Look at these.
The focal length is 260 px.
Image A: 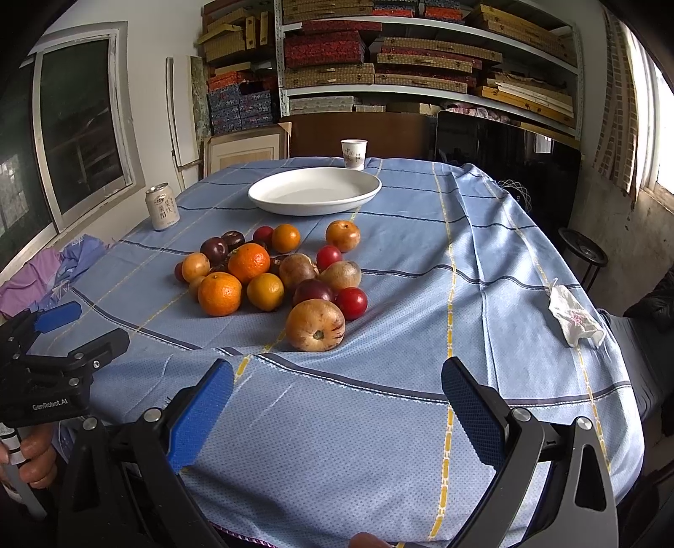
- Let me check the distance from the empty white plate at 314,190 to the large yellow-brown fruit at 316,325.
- approximately 0.418 m
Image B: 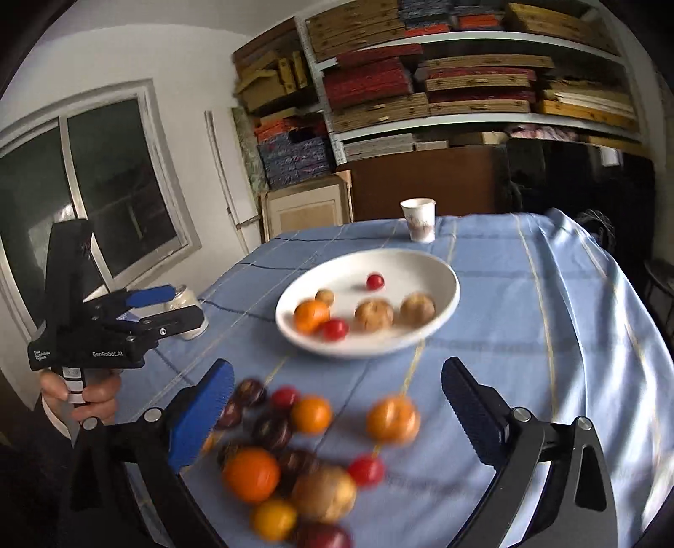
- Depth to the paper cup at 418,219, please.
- approximately 0.511 m
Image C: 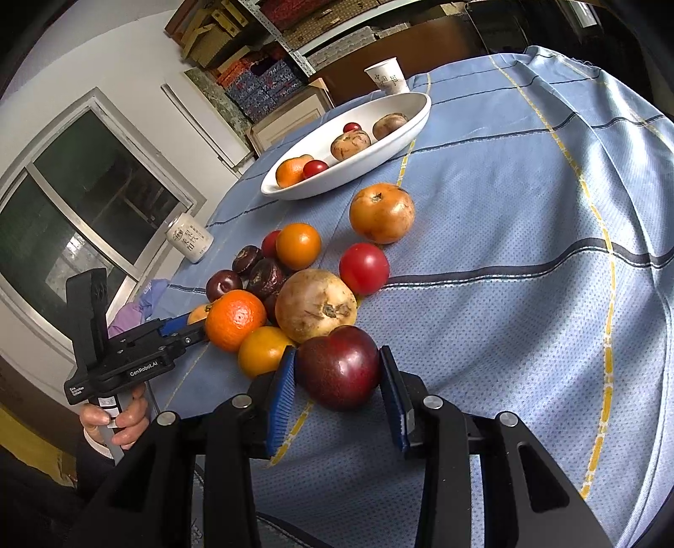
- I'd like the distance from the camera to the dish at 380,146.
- approximately 0.208 m
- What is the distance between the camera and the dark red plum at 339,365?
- approximately 0.103 m
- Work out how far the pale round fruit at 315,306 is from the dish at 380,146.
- approximately 0.163 m
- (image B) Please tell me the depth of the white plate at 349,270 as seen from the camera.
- approximately 0.462 m
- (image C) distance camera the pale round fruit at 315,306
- approximately 0.134 m
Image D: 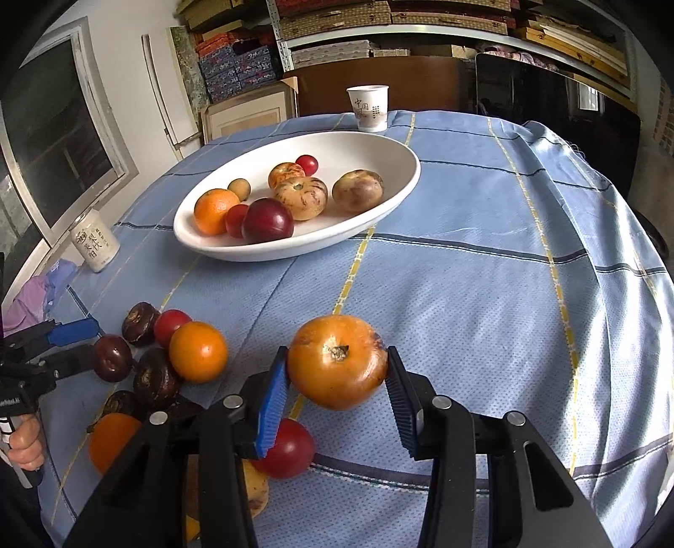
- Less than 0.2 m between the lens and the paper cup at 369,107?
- no
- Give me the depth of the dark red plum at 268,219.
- approximately 0.177 m
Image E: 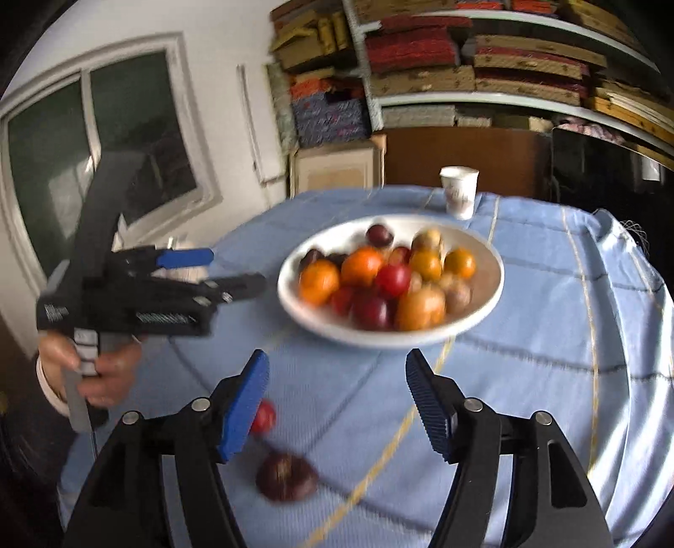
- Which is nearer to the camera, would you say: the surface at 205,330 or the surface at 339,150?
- the surface at 205,330
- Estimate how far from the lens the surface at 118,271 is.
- approximately 0.149 m
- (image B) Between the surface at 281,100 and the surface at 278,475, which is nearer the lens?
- the surface at 278,475
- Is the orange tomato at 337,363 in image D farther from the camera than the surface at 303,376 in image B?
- no
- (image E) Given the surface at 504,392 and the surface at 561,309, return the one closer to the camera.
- the surface at 504,392
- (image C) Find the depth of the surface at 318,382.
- approximately 0.107 m
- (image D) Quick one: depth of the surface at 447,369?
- approximately 0.129 m
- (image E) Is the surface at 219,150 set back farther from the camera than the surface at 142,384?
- yes
